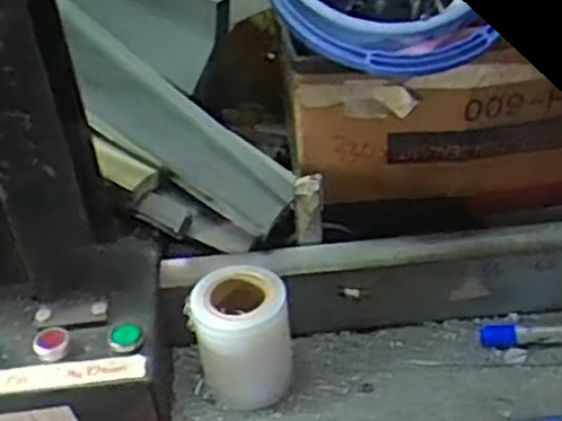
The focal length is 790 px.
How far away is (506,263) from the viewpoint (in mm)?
735

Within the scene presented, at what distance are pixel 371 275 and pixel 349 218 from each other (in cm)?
8.8

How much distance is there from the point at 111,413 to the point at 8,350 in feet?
0.340

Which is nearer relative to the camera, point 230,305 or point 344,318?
point 230,305

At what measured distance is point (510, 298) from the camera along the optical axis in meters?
0.761

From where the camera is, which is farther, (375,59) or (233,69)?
(233,69)

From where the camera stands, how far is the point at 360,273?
28.71 inches

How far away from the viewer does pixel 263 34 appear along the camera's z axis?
808 millimetres

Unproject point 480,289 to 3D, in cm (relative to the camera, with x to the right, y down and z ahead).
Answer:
(19.0, 7.5, 75.2)

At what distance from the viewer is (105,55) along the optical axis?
833 millimetres

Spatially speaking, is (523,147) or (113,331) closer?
(113,331)

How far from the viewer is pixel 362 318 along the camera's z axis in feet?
2.509

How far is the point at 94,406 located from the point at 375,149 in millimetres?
349

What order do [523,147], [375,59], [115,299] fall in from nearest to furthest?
1. [375,59]
2. [115,299]
3. [523,147]

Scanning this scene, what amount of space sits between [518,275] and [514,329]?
5.0cm

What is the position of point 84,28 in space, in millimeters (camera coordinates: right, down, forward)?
(-209, -193, 849)

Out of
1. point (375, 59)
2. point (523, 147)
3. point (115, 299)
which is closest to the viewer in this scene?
point (375, 59)

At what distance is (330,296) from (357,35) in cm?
24.2

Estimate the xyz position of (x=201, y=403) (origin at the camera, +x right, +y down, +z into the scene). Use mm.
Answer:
(-72, 176, 716)

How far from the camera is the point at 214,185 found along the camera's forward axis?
0.755 metres

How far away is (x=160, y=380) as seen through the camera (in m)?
0.641

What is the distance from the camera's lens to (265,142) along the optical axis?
3.036ft

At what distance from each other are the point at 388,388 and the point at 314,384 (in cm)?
6.8
